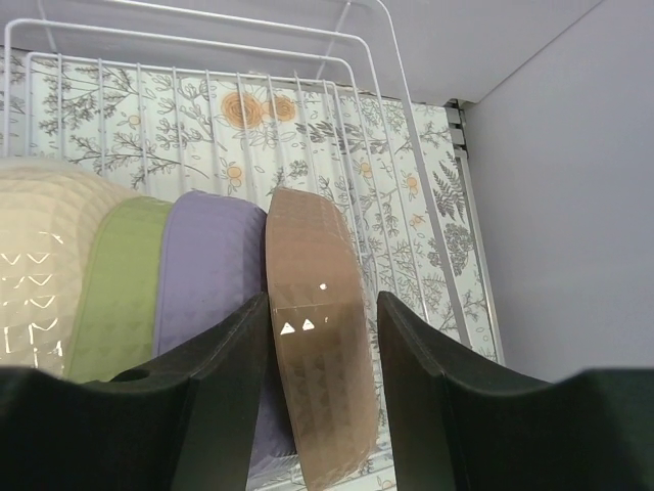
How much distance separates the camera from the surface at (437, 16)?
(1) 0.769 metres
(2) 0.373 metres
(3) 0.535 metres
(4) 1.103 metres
2

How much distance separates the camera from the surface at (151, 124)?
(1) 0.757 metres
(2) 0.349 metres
2

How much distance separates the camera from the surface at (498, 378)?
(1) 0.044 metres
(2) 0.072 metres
2

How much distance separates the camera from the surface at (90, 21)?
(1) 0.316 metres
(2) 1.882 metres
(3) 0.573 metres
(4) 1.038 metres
1

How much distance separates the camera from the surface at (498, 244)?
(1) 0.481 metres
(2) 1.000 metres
1

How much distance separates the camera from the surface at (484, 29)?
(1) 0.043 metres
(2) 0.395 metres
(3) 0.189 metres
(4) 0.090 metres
2

